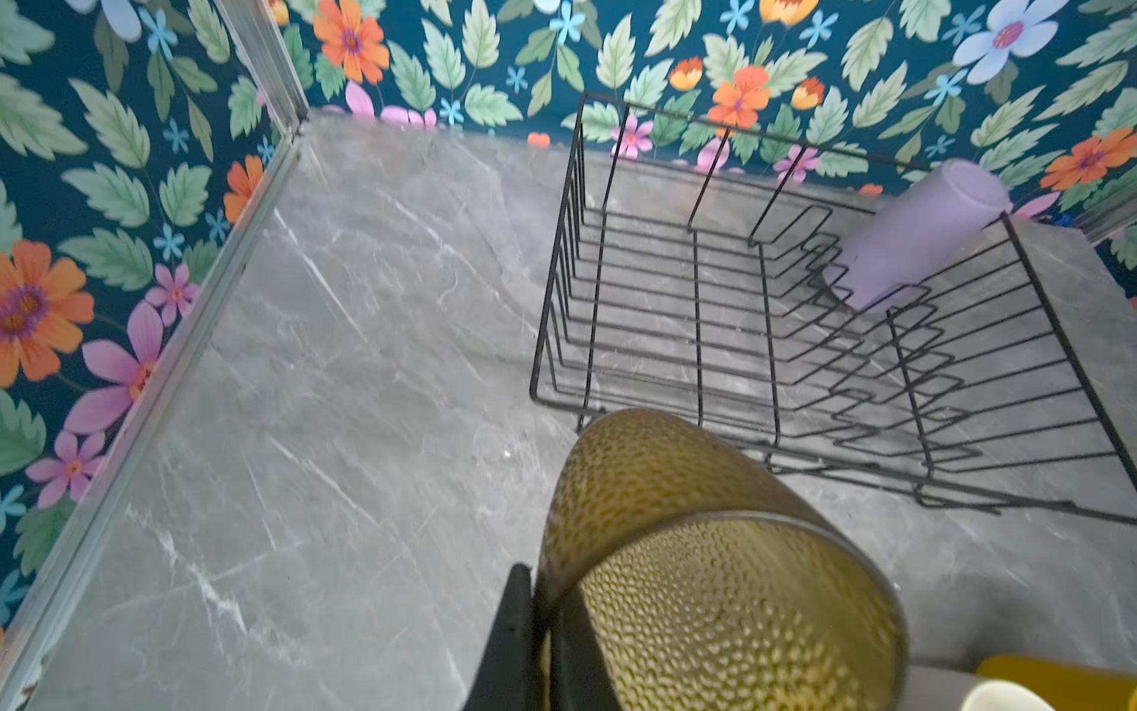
Input: With the lilac tumbler as the fixed target, is the dish rack at (641, 336) moved down or up in the image?
Output: up
Input: With the gripper fingers opening to 10 centimeters, is the lilac tumbler too wide to fit between them? (Y/N)
Output: N
Input: Answer right or left: where is the lilac tumbler relative to the dish rack at (641, 336) in the photo?
Output: right
